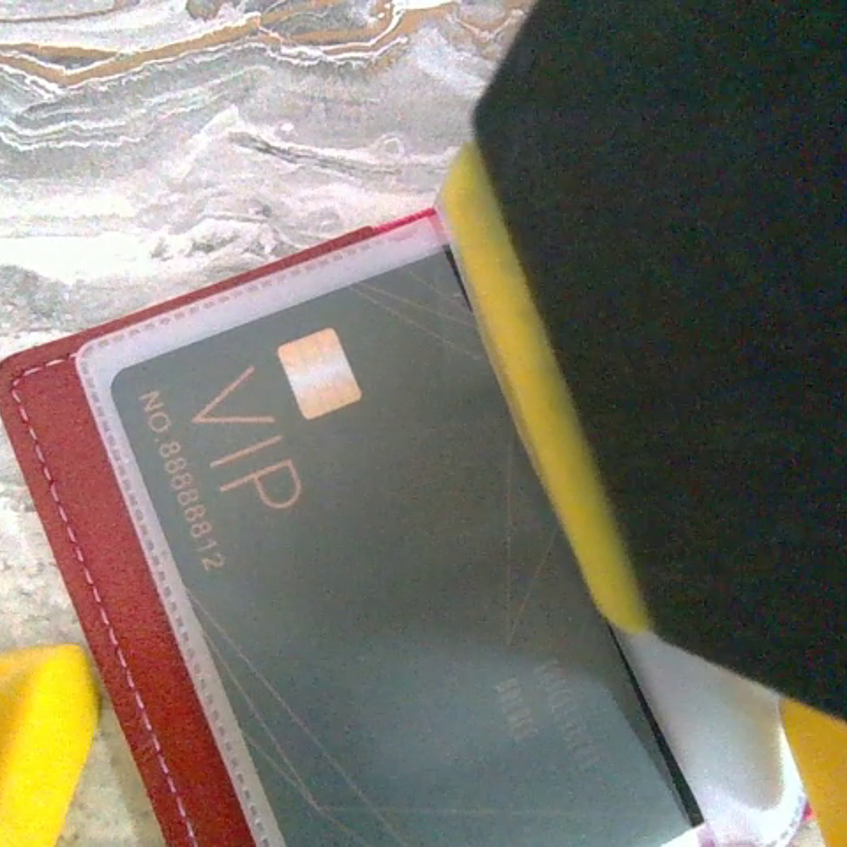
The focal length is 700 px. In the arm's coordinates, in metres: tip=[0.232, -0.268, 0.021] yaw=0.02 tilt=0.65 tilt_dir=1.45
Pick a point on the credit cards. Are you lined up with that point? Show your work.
Credit cards: at (382, 583)
Where the gripper would land if lowered vertically: (436, 685)
Gap right in the image ≈ -0.008 m
Gap up in the image ≈ 0.013 m
Image right, in the arm's axes = (cos(yaw), sin(yaw)) = (cos(0.02), sin(0.02)) = (1.000, 0.020)
Image up, in the arm's axes = (-sin(yaw), cos(yaw)) = (-0.020, 1.000)
Move = gap right × image right + gap up × image up = -0.008 × (1.000, 0.020) + 0.013 × (-0.020, 1.000) = (-0.008, 0.013) m
Target = tip + move = (0.232, -0.268) + (-0.008, 0.013) = (0.224, -0.255) m
Distance to move = √((-0.008)² + 0.013²) = 0.015 m
Lined up (within 0.02 m)? 0.015 < 0.02, so yes
